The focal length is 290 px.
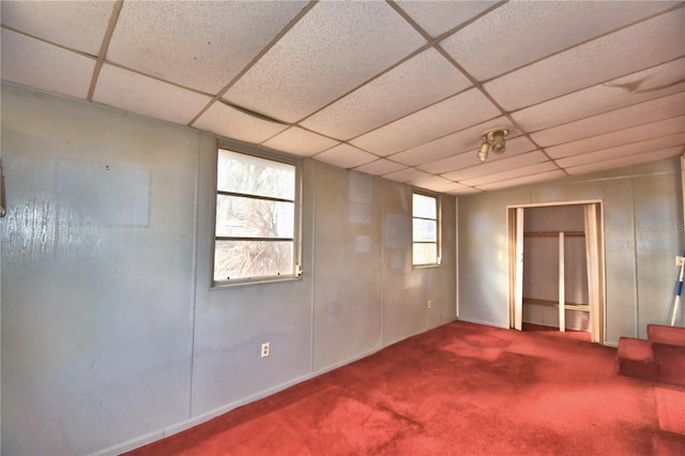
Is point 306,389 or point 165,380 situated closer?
point 165,380

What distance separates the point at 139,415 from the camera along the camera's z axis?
1988 mm

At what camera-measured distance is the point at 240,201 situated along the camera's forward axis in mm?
2574

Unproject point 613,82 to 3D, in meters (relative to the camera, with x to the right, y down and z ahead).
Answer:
(1.60, -0.86, 1.71)

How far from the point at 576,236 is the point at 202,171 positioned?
5678 millimetres

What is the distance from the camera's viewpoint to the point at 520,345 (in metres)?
4.05

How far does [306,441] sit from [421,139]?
2.53m

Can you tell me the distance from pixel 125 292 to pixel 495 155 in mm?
3505

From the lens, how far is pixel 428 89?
174cm

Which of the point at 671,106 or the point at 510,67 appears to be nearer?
the point at 510,67

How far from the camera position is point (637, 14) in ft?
3.93

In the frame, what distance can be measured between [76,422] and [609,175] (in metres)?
6.02

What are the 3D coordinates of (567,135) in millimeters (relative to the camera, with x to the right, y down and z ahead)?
(1976, -812, 2537)

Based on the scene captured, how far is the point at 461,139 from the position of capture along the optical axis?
257 cm

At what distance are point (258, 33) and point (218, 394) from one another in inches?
99.8

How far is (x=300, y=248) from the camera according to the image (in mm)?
2943

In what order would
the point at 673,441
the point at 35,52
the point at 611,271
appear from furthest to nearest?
the point at 611,271 > the point at 673,441 > the point at 35,52

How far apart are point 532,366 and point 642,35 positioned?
3.28 m

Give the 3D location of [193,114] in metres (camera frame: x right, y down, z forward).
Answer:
(-1.05, -0.80, 2.03)

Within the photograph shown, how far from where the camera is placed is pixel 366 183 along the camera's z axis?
3.72m

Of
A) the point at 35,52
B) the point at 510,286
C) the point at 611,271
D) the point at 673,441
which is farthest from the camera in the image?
the point at 510,286

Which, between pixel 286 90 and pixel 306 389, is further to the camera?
pixel 306 389

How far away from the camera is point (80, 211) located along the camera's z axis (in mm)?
1828
